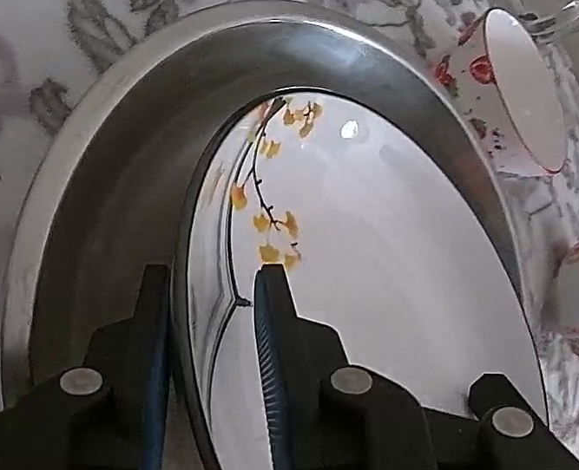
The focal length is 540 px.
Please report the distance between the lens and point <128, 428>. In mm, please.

75 mm

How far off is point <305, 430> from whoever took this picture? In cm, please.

8.0 cm

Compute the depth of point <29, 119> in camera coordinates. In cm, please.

16.8 cm

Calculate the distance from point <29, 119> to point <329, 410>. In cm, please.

14.6 cm

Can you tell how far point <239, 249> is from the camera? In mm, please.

152 mm

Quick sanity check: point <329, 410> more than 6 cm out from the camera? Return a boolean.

true

